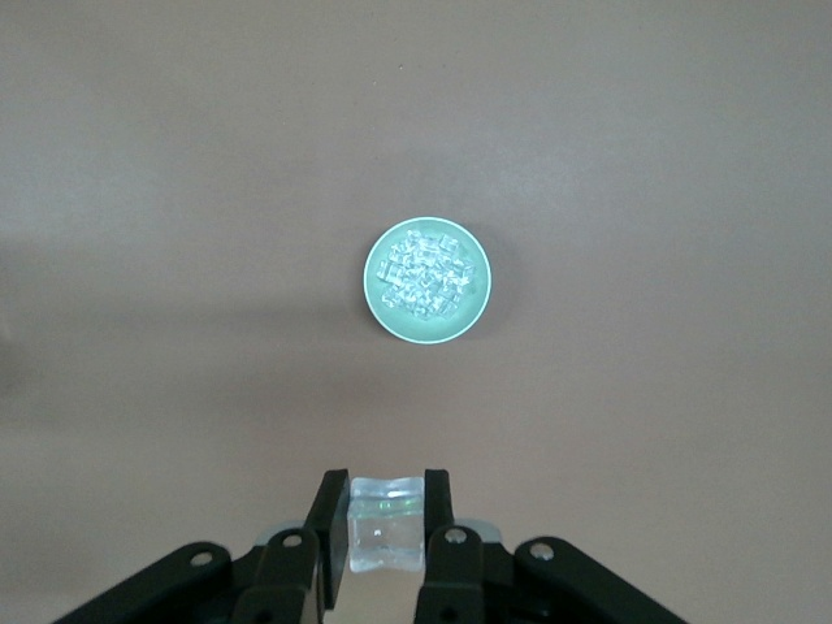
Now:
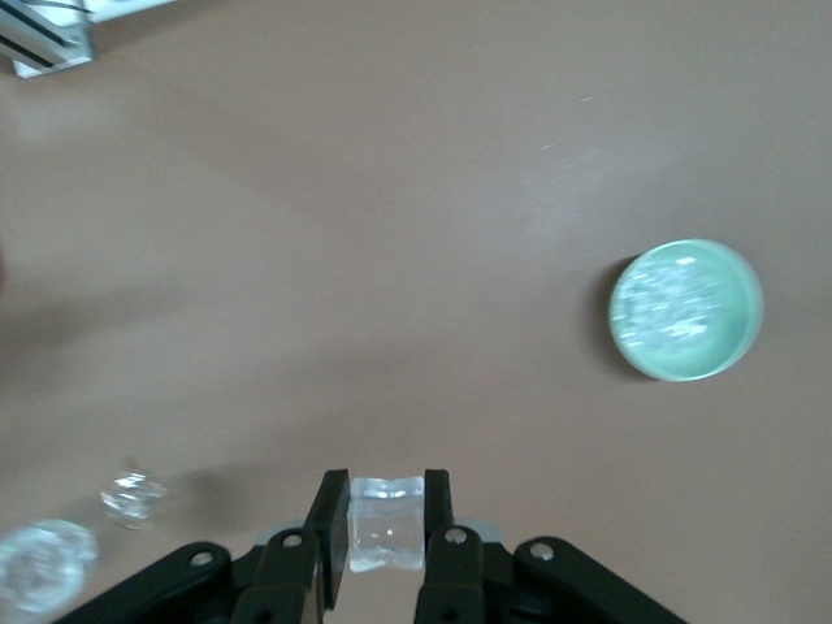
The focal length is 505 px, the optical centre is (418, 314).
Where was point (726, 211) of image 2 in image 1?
[502, 203]
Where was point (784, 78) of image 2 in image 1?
[579, 93]
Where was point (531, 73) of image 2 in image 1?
[352, 29]
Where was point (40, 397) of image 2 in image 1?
out of view
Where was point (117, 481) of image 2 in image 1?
out of view
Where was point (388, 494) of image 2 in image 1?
moved
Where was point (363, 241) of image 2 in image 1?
[170, 152]
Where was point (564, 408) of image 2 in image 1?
[324, 347]
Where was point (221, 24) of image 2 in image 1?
out of view
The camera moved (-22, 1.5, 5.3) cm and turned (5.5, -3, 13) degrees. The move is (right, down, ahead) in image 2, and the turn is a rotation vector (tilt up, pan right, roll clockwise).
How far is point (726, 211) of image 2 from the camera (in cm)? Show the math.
Same point in image 1: (502, 203)
Lens distortion: small
Without the rotation = (502, 203) rotated by (-5.5, 3, -13) degrees = (506, 233)
Disparity in x = 506 - 726 = -220 px
Pixels from centre = 506 - 418 = 88 px
Depth = (focal length × move right - pixels from centre × move ahead) / disparity = (505 × (-22) - 88 × 5.3) / (-220) = (-11110 - 466.4) / (-220) = -11576.4 / (-220) = 52.6 cm
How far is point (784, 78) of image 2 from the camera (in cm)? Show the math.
Same point in image 1: (579, 93)
Lens distortion: small
Without the rotation = (579, 93) rotated by (-5.5, 3, -13) degrees = (554, 113)
Disparity in x = 554 - 784 = -230 px
Pixels from centre = 554 - 418 = 136 px
Depth = (focal length × move right - pixels from centre × move ahead) / disparity = (505 × (-22) - 136 × 5.3) / (-230) = (-11110 - 720.8) / (-230) = -11830.8 / (-230) = 51.4 cm
